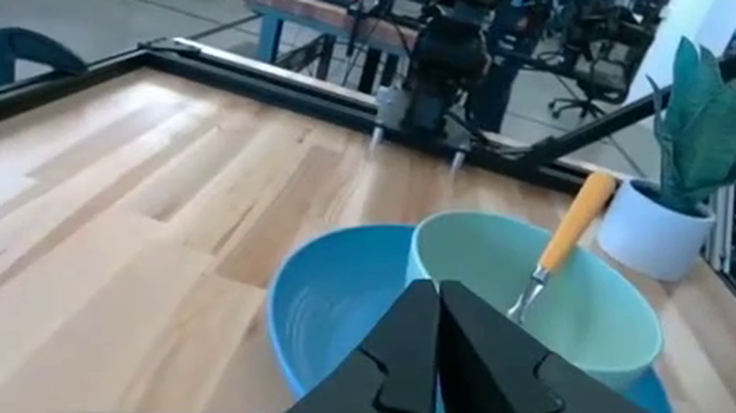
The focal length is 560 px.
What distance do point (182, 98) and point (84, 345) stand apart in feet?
1.348

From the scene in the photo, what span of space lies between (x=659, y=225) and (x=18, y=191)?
0.548m

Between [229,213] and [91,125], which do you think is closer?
[229,213]

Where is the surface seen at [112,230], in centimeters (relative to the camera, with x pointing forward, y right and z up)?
(39.3, -17.7, -1.7)

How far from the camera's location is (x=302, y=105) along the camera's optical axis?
0.720m

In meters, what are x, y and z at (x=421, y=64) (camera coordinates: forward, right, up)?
(0.686, 0.067, 0.176)

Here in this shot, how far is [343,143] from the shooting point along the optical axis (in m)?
0.664

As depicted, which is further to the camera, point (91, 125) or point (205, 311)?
point (91, 125)

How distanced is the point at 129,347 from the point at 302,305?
0.100 m

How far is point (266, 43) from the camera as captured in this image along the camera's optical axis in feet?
6.144

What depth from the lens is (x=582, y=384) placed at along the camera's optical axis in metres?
0.064

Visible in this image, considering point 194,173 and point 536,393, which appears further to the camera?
point 194,173

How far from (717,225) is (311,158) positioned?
47.3 cm

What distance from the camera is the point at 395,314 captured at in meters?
0.087

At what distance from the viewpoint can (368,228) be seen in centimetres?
42.0

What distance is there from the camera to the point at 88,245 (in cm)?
37.0

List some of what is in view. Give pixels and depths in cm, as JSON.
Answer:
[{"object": "bowl", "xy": [606, 319], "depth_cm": 34.7}, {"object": "plate", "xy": [331, 302], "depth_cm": 36.6}, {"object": "spoon", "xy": [579, 225], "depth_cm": 36.5}, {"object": "plant", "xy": [717, 124], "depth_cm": 47.5}]

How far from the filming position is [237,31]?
13.518 ft
